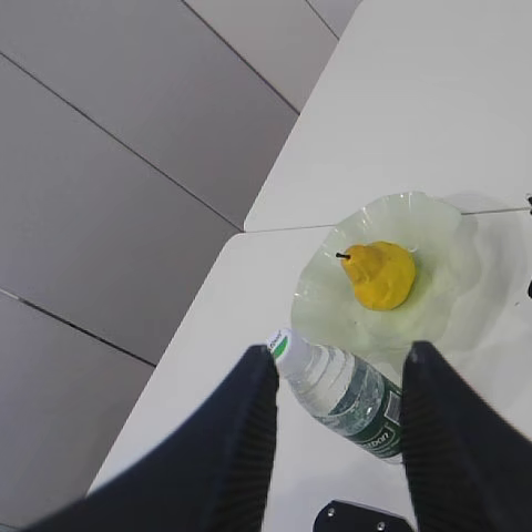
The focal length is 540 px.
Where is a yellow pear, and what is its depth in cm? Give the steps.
Location: (379, 268)
Opposite edges: (369, 245), (397, 306)
Apparent span = sqrt((397 - 369)**2 + (306 - 245)**2) = 67 px
Actual span ~ 7.2 cm
Distance from the camera = focal length * actual span / apparent span = 540 * 7.2 / 67 = 58.0 cm
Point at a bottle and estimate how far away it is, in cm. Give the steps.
Location: (343, 392)
Opposite edges: (320, 422), (362, 359)
Apparent span = sqrt((362 - 320)**2 + (422 - 359)**2) = 76 px
Actual span ~ 5.7 cm
Distance from the camera = focal length * actual span / apparent span = 540 * 5.7 / 76 = 40.5 cm
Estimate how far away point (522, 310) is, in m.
0.49
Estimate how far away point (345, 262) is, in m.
0.55
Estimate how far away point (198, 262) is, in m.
1.44
